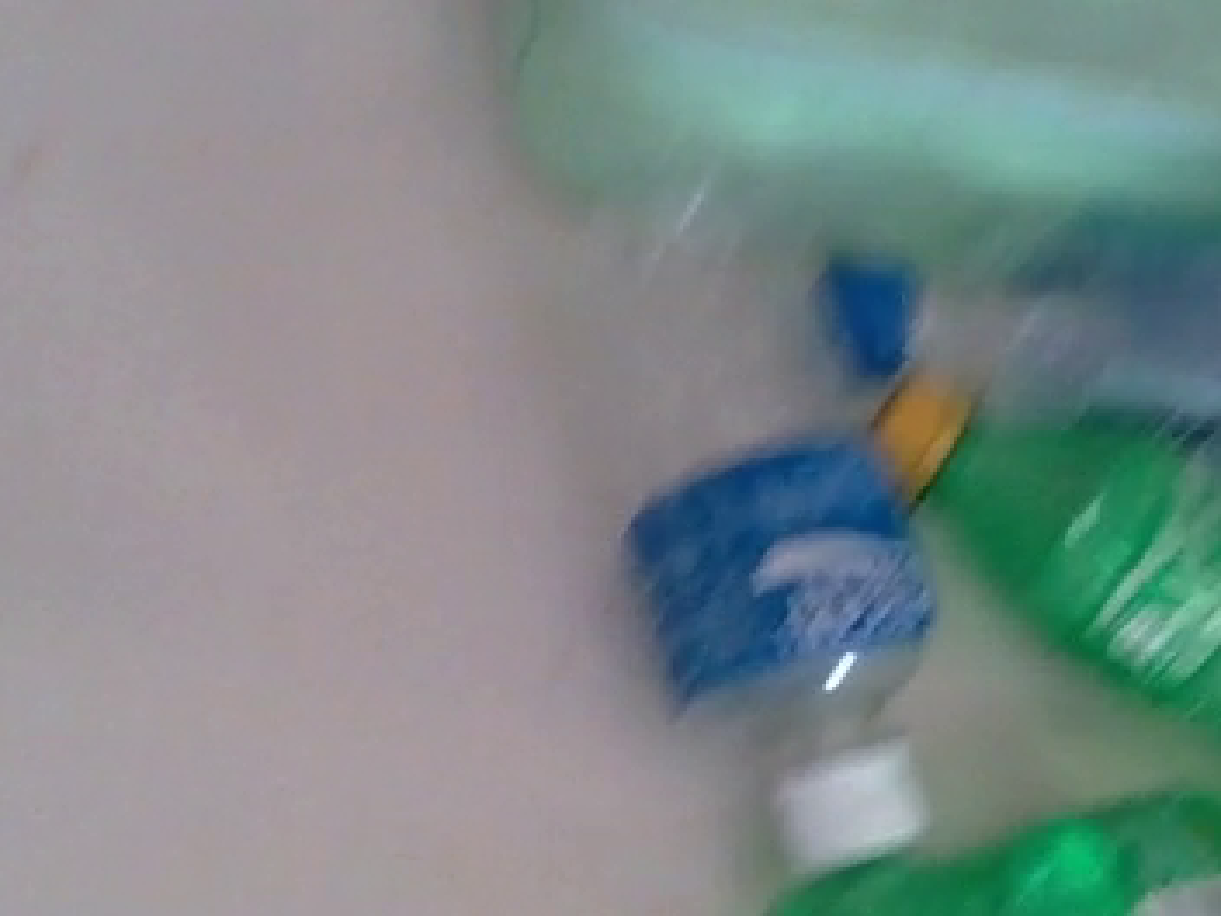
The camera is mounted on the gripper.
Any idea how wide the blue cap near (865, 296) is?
2.3 centimetres.
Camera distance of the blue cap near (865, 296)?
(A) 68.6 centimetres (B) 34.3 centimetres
B
